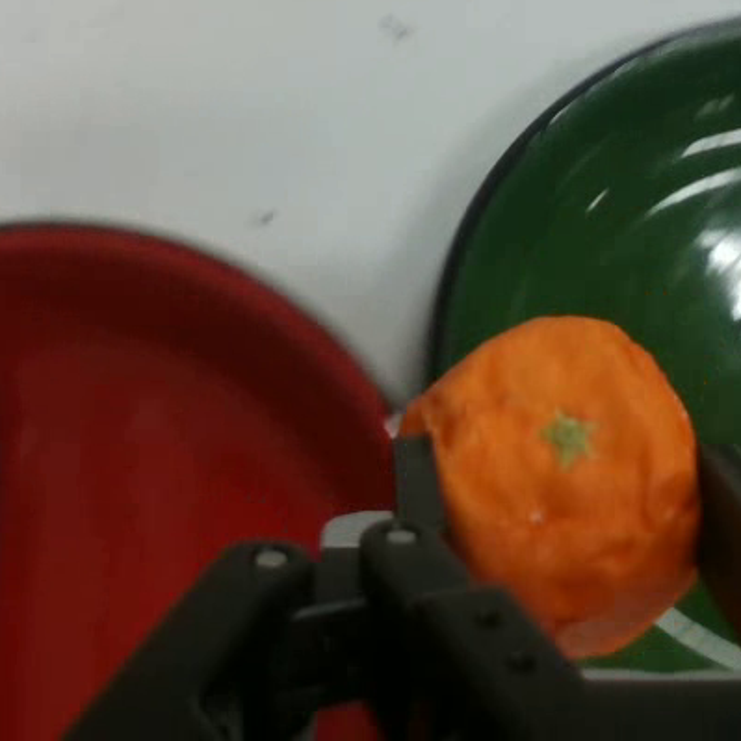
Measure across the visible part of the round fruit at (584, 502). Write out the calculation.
Actual size: about 5.1 cm
Opposite edges: (498, 335), (649, 627)
Size in pixels = sqrt((649 - 498)^2 + (627 - 335)^2) = 329 px
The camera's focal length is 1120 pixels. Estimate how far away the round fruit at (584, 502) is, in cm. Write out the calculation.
Depth = focal length * actual size / size in pixels = 1120 * 5.1 / 329 = 17.4 cm
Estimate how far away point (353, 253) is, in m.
0.349
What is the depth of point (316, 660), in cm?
13.1
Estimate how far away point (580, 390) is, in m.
0.177
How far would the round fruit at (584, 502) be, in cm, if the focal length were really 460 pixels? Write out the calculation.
Depth = focal length * actual size / size in pixels = 460 * 5.1 / 329 = 7.1 cm
